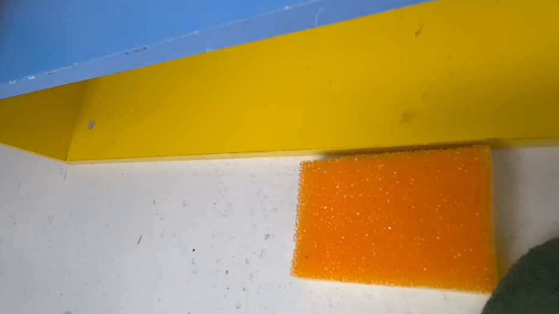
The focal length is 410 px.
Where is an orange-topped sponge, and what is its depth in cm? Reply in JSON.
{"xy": [395, 220], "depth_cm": 22.2}
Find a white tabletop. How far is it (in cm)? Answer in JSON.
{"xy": [211, 301], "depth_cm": 29.5}
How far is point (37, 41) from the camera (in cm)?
22.1
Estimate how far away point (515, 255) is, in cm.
20.6
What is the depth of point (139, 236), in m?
0.35
